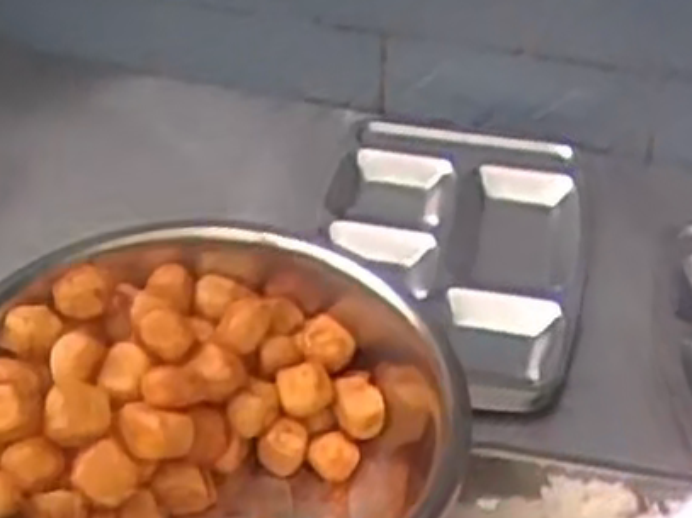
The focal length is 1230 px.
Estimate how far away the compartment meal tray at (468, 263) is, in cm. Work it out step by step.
Edges: (477, 134), (477, 412)
Real span ≈ 25.8 cm
Apparent span = 412 − 134 = 278 px
Distance = focal length × real span / apparent span = 1230 × 25.8 / 278 = 114.2 cm
